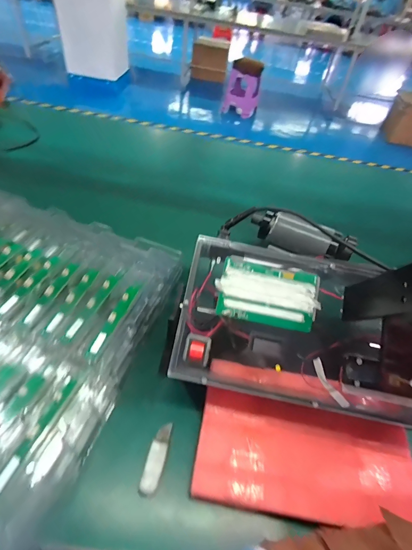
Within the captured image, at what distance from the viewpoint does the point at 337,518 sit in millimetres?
380

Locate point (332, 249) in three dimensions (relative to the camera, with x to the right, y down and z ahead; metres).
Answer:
(0.283, -0.056, 0.674)

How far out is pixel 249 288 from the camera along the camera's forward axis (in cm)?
42.8

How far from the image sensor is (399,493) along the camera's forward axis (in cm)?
40.4

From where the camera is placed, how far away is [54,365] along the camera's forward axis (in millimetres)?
412

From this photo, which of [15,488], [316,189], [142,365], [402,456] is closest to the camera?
[15,488]

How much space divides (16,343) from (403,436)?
581mm

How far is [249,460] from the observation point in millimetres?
413

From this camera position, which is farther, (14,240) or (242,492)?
(14,240)

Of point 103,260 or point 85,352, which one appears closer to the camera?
point 85,352

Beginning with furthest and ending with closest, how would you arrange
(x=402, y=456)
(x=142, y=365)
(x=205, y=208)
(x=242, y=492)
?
1. (x=205, y=208)
2. (x=142, y=365)
3. (x=402, y=456)
4. (x=242, y=492)

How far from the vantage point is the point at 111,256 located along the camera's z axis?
552mm

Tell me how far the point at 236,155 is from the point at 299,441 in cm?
98.5

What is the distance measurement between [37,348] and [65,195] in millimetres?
660

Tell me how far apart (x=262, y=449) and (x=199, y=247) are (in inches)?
11.76

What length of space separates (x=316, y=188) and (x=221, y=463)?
0.987 metres

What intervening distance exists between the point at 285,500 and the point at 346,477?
0.312 feet

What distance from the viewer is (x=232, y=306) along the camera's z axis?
423 mm

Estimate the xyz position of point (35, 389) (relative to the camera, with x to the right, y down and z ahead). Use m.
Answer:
(-0.220, 0.148, 0.391)

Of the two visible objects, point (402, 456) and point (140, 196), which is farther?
point (140, 196)

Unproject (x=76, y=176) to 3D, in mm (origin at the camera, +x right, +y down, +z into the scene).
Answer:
(-404, -307, 947)

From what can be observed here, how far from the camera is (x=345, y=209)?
41.71 inches

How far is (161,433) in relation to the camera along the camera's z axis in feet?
1.488
